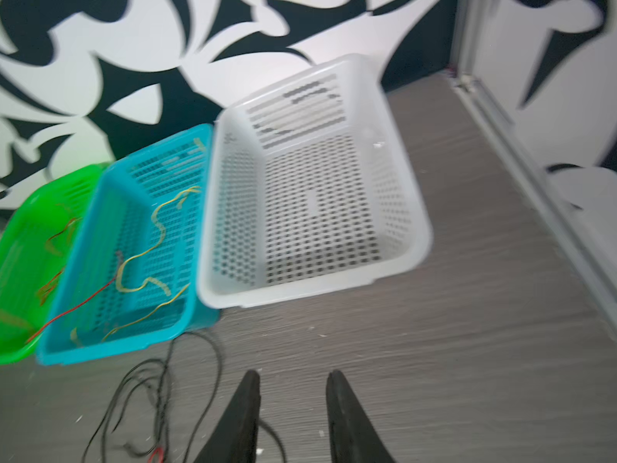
Left/right direction to push the white basket near (317, 222) to the green basket near (4, 315): left.
For the white basket near (317, 222) to get to the blue basket near (166, 168), it must be dragged across the image to the left.
The way the white basket near (317, 222) must go, vertically in the frame, to land at the green basket near (4, 315) is down.
Toward the blue basket near (166, 168), the green basket near (4, 315) must move in the image in this vertical direction: up.
